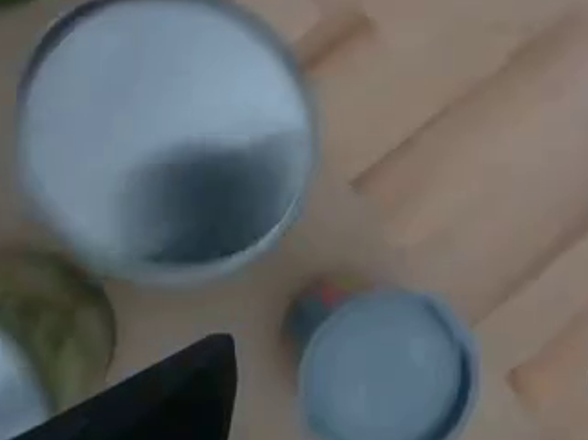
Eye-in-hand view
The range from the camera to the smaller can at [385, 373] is 20 cm.
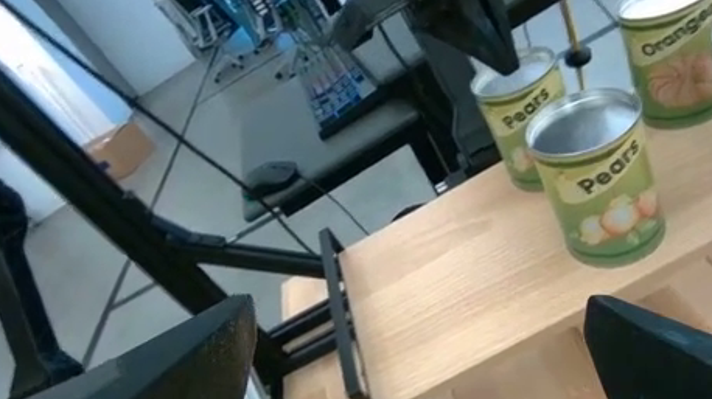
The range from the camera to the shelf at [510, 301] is 35 cm.
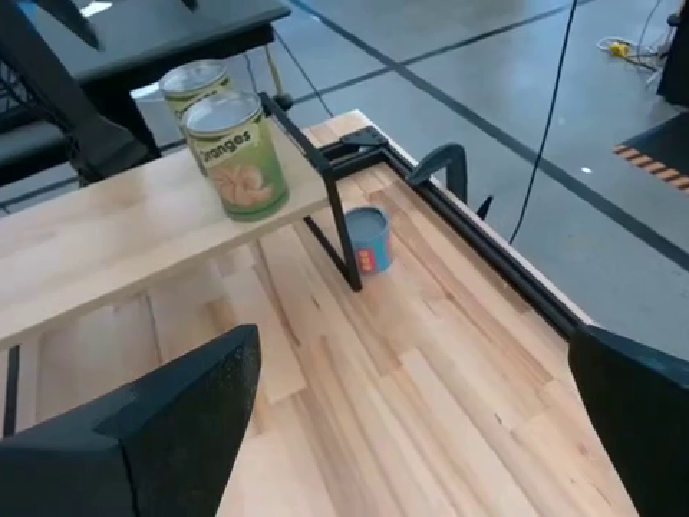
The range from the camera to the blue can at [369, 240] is 54 cm.
